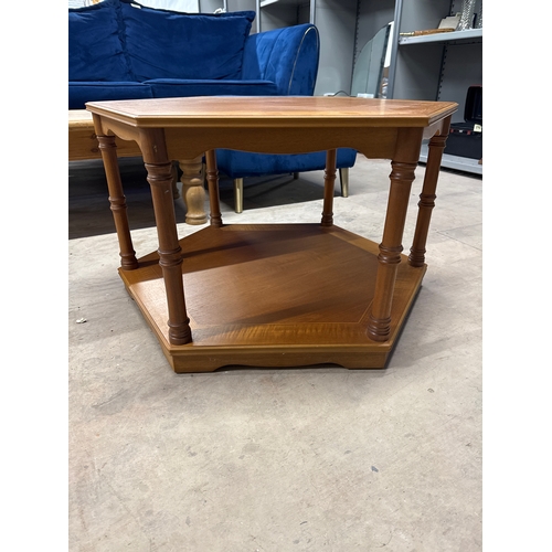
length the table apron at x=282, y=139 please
~1.3 ft
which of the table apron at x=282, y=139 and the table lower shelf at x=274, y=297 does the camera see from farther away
the table lower shelf
